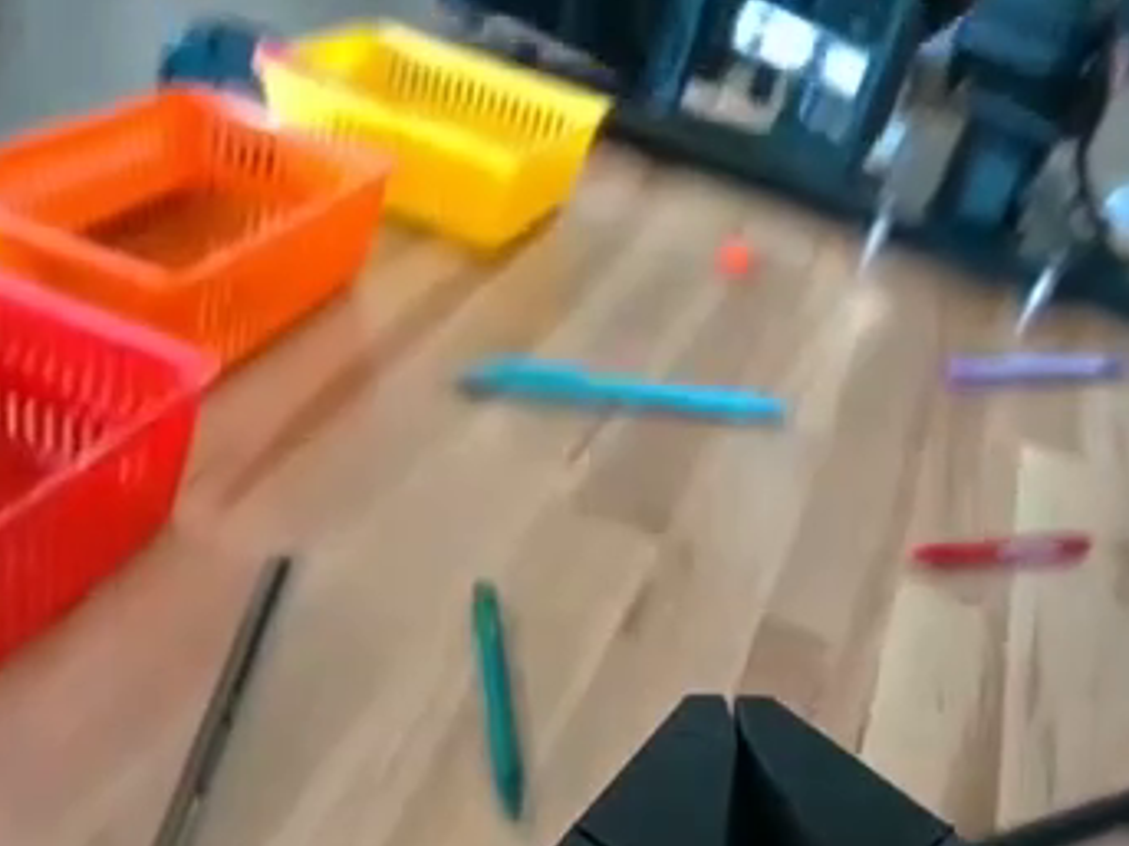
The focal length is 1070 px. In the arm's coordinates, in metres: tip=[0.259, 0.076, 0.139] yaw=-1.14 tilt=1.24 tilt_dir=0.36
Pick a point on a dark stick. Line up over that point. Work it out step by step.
Dark stick: at (205, 752)
Going straight down, the gripper lands: below the picture
Offset right in the picture ≈ -0.096 m
Offset up in the picture ≈ 0.111 m
Picture right, in the arm's axes = (cos(yaw), sin(yaw)) = (cos(-1.14), sin(-1.14)) = (0.418, -0.909)
Picture up, in the arm's axes = (-sin(yaw), cos(yaw)) = (0.909, 0.418)
Move = offset right × picture right + offset up × picture up = -0.096 × (0.418, -0.909) + 0.111 × (0.909, 0.418) = (0.061, 0.134) m
Target = tip + move = (0.259, 0.076) + (0.061, 0.134) = (0.320, 0.210) m
Length of the move = √(0.061² + 0.134²) = 0.147 m
Lined up before moving (within 0.02 m)? 0.147 ≥ 0.02, so no
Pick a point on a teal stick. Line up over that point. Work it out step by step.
Teal stick: at (498, 709)
Going straight down, the gripper lands: below the picture
Offset right in the picture ≈ -0.022 m
Offset up in the picture ≈ 0.141 m
Picture right, in the arm's axes = (cos(yaw), sin(yaw)) = (cos(-1.14), sin(-1.14)) = (0.418, -0.909)
Picture up, in the arm's axes = (-sin(yaw), cos(yaw)) = (0.909, 0.418)
Move = offset right × picture right + offset up × picture up = -0.022 × (0.418, -0.909) + 0.141 × (0.909, 0.418) = (0.119, 0.079) m
Target = tip + move = (0.259, 0.076) + (0.119, 0.079) = (0.378, 0.155) m
Length of the move = √(0.119² + 0.079²) = 0.143 m
Lined up before moving (within 0.02 m)? 0.143 ≥ 0.02, so no
